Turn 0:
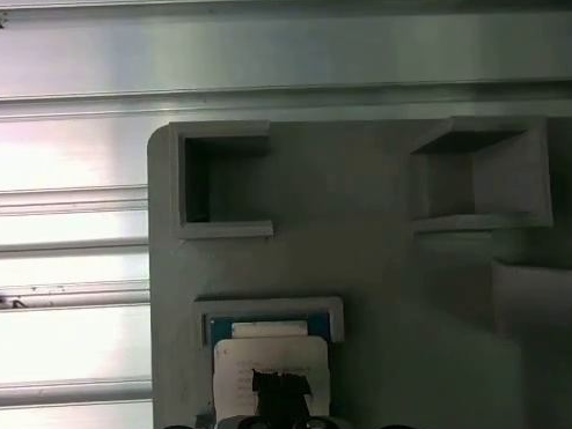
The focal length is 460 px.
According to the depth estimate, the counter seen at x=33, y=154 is 7 inches from the camera.
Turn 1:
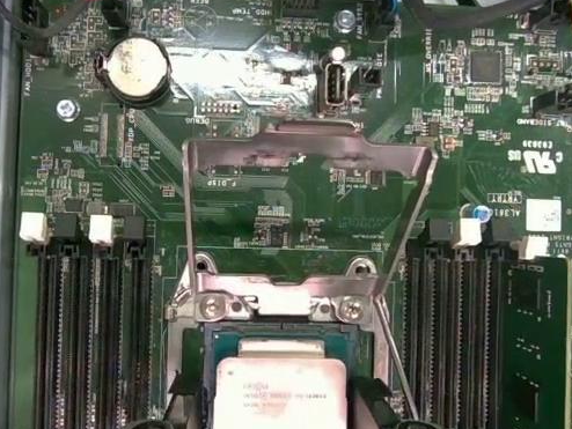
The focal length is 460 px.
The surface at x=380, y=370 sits 6 inches from the camera.
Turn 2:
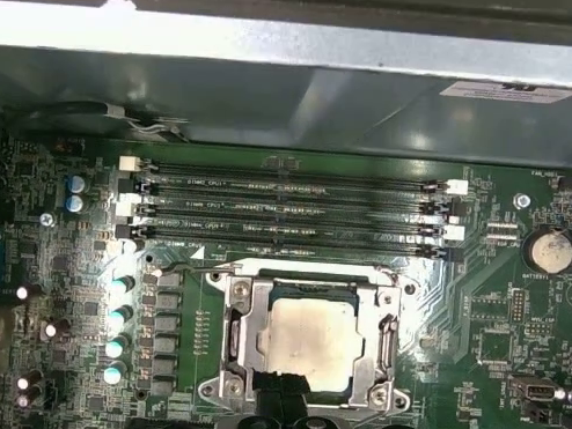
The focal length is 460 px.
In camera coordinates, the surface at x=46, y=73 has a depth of 5 inches.
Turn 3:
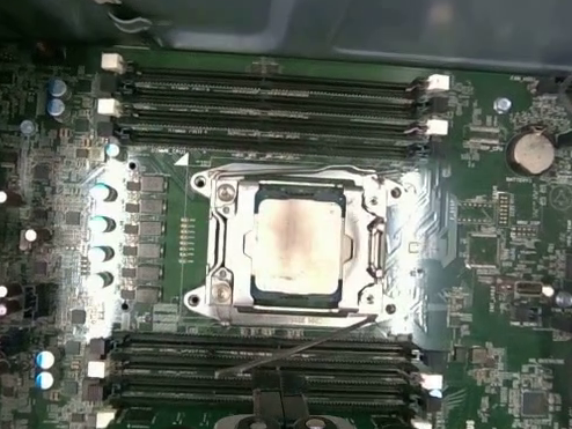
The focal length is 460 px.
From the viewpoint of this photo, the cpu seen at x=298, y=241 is 8 inches away.
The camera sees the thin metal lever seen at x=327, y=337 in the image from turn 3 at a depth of 9 inches.
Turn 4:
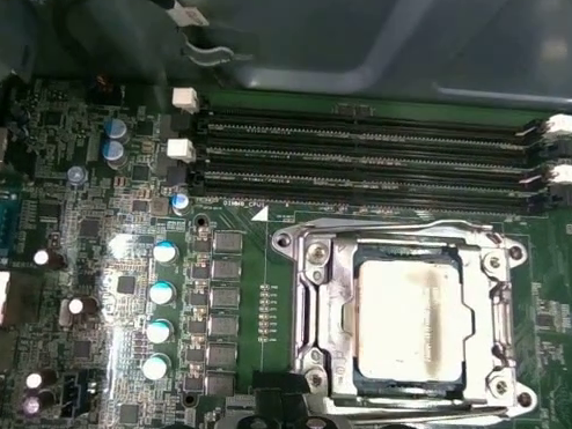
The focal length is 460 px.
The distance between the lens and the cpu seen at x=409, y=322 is 7 inches.
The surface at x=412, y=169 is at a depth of 8 inches.
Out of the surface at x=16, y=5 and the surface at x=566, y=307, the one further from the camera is the surface at x=566, y=307.
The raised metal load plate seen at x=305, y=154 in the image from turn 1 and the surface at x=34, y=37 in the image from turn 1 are 4 inches apart.
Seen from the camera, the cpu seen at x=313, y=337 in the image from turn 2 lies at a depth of 9 inches.
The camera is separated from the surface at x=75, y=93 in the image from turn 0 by 7 inches.
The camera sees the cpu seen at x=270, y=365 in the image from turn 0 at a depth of 7 inches.
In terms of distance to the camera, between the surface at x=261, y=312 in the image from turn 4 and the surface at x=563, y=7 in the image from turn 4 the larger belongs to the surface at x=261, y=312 in the image from turn 4.
